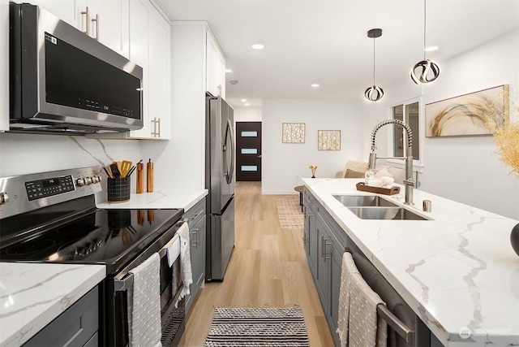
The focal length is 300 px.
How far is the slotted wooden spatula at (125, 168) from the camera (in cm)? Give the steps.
Opposite edges: (125, 160), (124, 177)
Real size ≈ 12.2 cm
Size in pixels = √((125 - 124)² + (177 - 160)²) = 17 px
Depth = focal length · real size / size in pixels = 300 · 12.2 / 17 = 215.3 cm
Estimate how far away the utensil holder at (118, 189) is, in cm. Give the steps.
Opposite edges: (118, 177), (118, 202)
Real size ≈ 16.8 cm
Size in pixels = 202 - 177 = 25 px
Depth = focal length · real size / size in pixels = 300 · 16.8 / 25 = 201.6 cm
